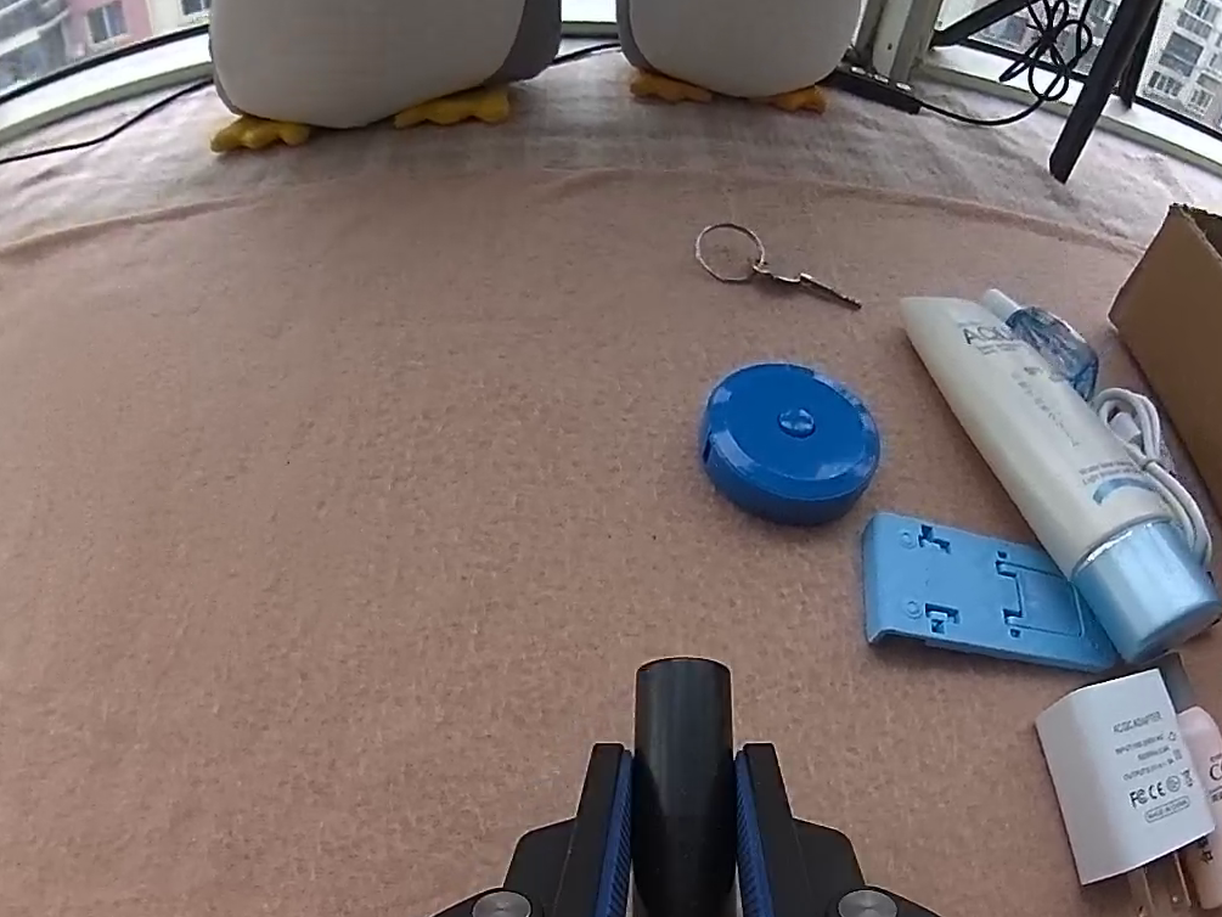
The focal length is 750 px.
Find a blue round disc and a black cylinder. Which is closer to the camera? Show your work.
Blue round disc: pixel (789, 442), depth ≈ 19.2 cm
Black cylinder: pixel (681, 798), depth ≈ 11.0 cm
Depths: 11.0 < 19.2
Closer: black cylinder
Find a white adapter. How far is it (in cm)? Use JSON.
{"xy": [1113, 743], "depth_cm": 15.0}
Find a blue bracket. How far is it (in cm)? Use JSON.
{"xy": [938, 584], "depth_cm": 18.2}
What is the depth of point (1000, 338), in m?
0.215
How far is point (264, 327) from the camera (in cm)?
21.1
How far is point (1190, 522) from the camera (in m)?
0.182
